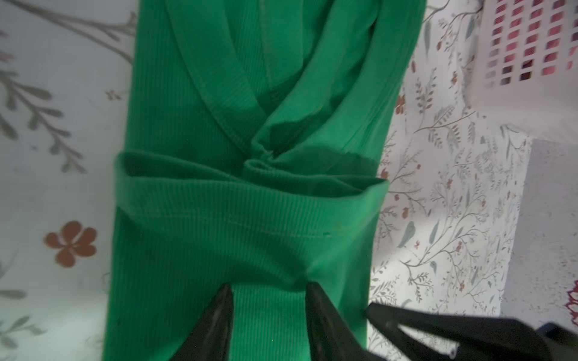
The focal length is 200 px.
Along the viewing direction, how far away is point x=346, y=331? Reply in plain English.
I'd estimate 6.4 centimeters.
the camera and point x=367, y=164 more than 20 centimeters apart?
No.
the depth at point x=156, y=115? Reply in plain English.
About 8.6 centimeters from the camera.
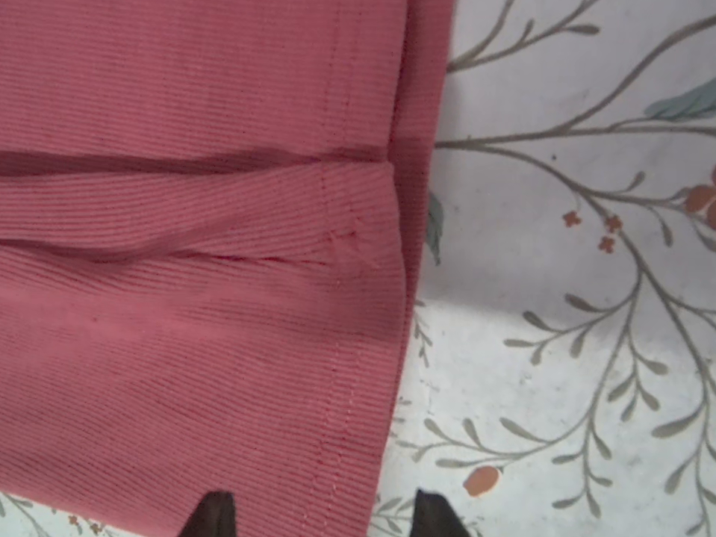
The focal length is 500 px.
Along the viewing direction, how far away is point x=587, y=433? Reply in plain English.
I'd estimate 14.5 centimeters.
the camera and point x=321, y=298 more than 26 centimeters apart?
No.
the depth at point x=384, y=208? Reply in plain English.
About 12.6 centimeters from the camera.
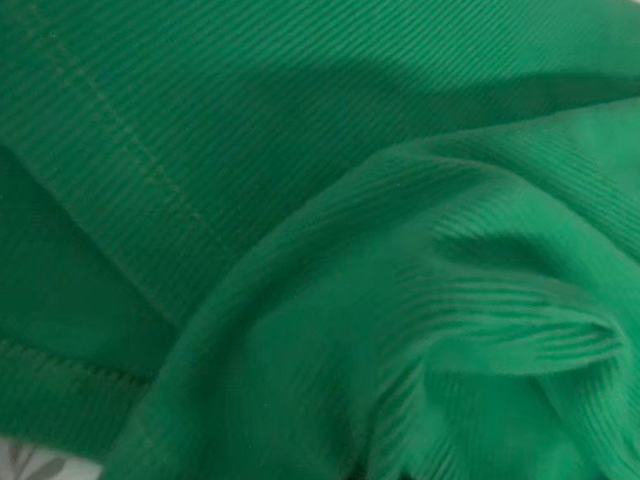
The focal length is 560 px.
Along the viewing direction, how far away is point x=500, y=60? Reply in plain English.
I'd estimate 14.3 centimeters.
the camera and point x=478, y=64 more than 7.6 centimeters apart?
Yes.
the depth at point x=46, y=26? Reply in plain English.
About 9.5 centimeters from the camera.
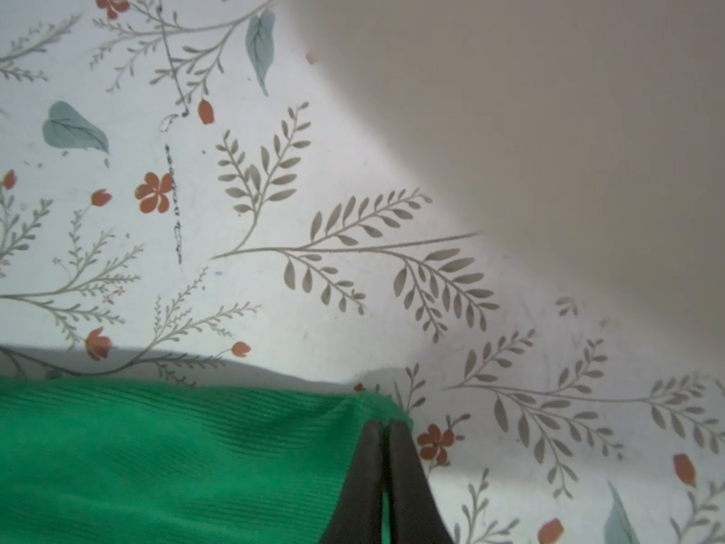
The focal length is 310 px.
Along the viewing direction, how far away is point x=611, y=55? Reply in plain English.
I'd estimate 10.0 centimeters.
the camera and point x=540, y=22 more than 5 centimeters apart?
Yes.
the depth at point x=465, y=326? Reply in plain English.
About 11.0 centimeters from the camera.
